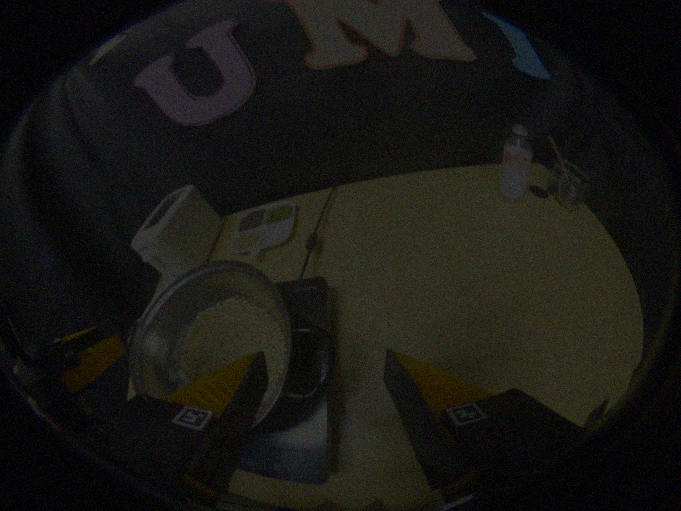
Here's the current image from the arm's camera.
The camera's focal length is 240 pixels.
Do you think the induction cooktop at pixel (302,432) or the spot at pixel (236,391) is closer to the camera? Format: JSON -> {"answer": "spot at pixel (236,391)"}
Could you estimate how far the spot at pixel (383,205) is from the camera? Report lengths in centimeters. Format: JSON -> {"answer_cm": 49.3}
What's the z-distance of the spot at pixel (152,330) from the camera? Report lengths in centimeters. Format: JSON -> {"answer_cm": 25.3}
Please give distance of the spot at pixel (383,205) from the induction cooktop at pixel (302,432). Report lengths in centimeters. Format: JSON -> {"answer_cm": 47.8}
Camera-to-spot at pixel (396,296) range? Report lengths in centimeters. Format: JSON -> {"answer_cm": 33.9}
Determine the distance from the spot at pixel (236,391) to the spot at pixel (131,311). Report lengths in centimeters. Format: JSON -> {"answer_cm": 75.6}
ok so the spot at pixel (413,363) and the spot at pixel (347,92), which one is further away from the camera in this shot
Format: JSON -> {"answer": "spot at pixel (347,92)"}
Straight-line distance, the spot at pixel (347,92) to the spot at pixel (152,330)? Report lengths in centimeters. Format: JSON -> {"answer_cm": 58.9}
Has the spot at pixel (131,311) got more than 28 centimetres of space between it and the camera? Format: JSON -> {"answer": true}
